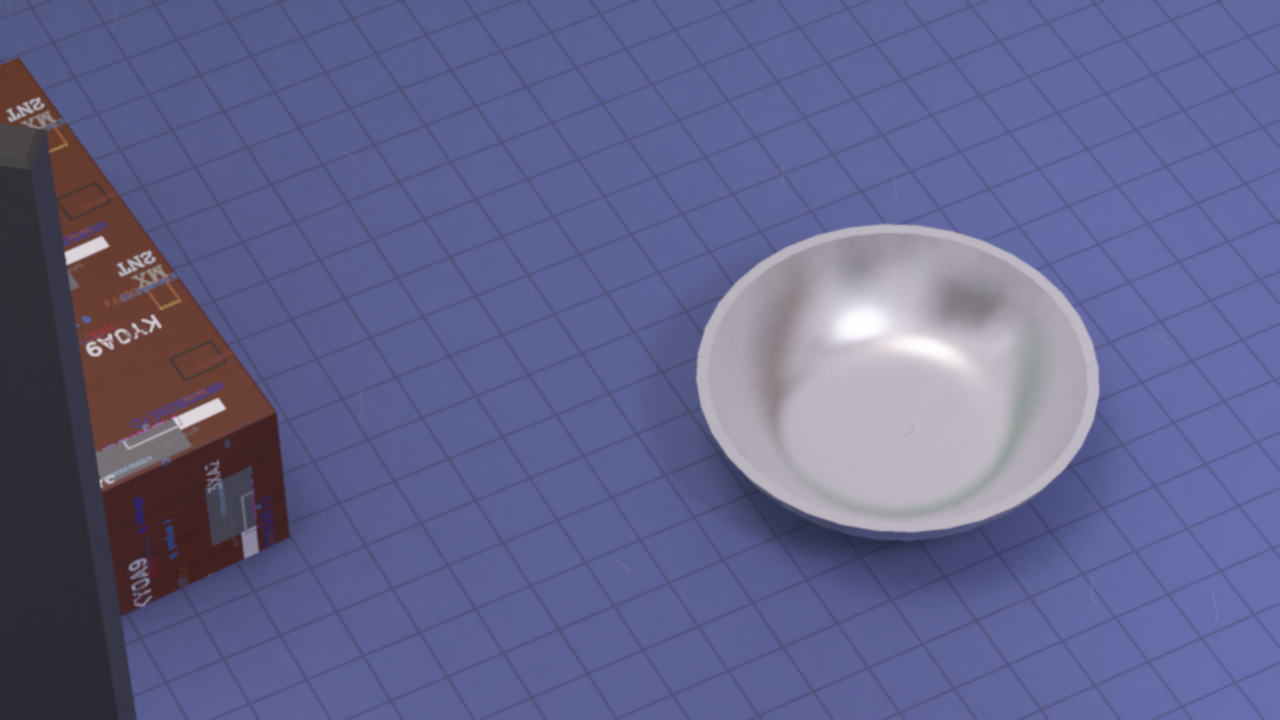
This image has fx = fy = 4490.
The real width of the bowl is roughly 10 centimetres.
